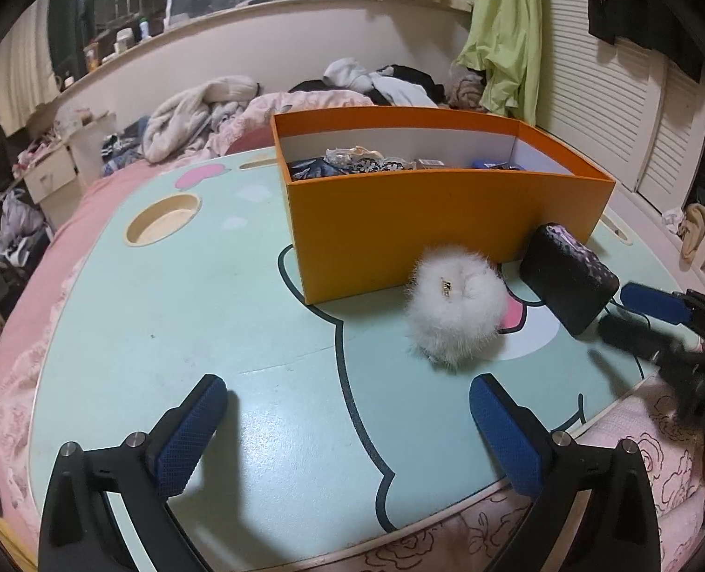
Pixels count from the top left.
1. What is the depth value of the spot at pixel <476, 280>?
Its depth is about 11.9 centimetres.
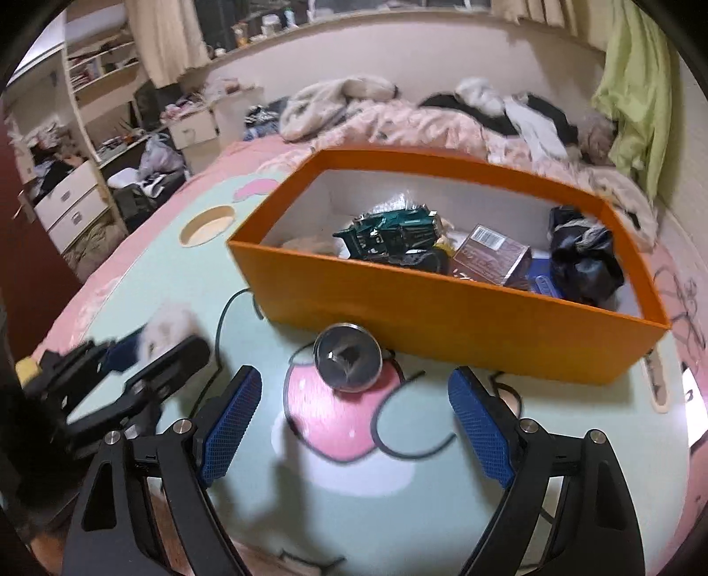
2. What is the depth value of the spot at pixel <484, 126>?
Its depth is about 70.5 centimetres.
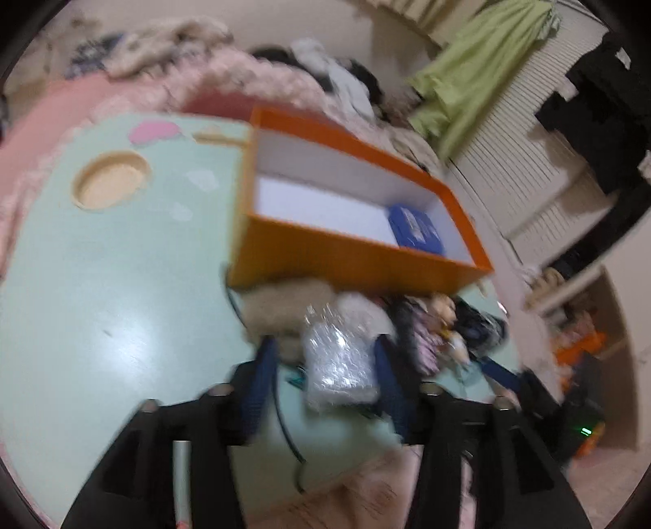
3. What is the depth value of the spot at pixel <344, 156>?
Its depth is about 22.4 centimetres.
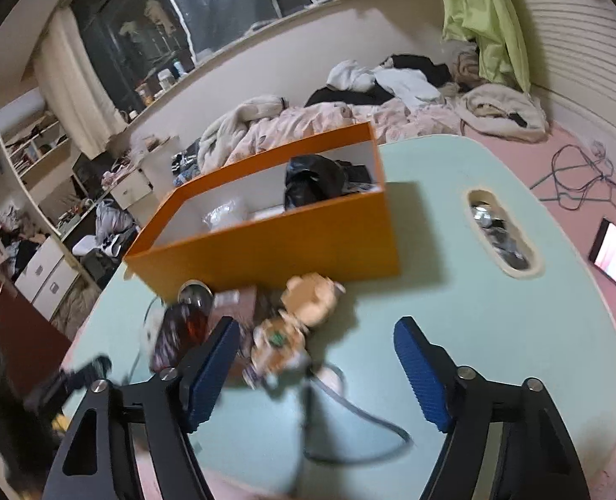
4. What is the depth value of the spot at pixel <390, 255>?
Its depth is about 15.0 centimetres.
